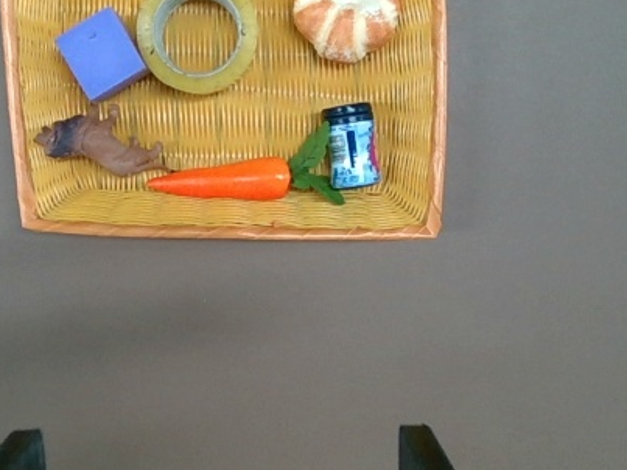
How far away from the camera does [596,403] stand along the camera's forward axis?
68.7 centimetres

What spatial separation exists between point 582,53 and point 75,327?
0.594 m

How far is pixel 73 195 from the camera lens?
0.581m

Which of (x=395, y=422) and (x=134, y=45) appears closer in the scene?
(x=134, y=45)

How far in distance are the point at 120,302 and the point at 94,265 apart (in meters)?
0.048

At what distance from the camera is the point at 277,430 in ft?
2.168

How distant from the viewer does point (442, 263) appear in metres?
0.646

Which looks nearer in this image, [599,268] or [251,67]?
[251,67]

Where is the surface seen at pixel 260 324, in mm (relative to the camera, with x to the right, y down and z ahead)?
(-57, 94, 640)

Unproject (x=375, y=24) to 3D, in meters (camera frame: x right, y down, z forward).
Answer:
(0.056, -0.194, 0.552)

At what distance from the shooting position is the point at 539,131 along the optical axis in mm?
631

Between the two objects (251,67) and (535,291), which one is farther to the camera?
(535,291)

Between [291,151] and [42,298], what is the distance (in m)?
0.304

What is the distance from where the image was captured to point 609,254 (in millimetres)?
659

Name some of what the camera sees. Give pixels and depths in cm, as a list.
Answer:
- tray (229, 227): 56.2 cm

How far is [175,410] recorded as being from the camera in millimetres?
647

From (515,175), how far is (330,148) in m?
0.200

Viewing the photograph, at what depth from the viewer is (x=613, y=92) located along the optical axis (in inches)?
24.82
